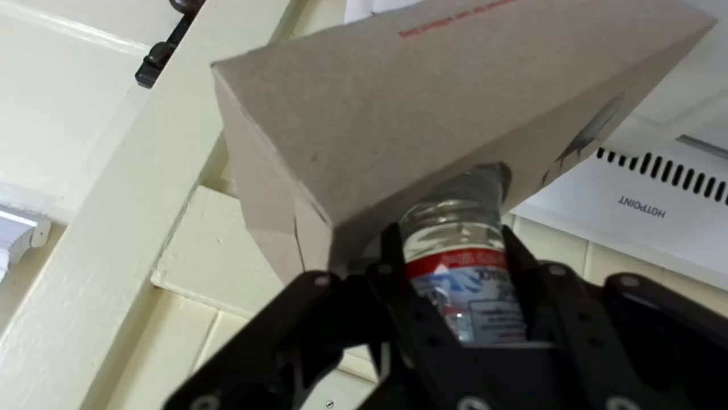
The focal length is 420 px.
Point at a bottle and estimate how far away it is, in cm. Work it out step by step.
Pixel: (456, 269)
Edge pixels: (406, 263), (505, 253)
Span in pixels = √((505 − 406)² + (263 − 253)²) = 100 px
Physical span ≈ 3.3 cm
Depth = focal length × physical span / span in pixels = 420 × 3.3 / 100 = 13.9 cm
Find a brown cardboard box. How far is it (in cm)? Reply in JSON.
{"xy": [441, 87], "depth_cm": 15.4}
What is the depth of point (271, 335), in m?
0.10
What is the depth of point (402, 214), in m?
0.15
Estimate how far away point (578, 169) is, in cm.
39.2
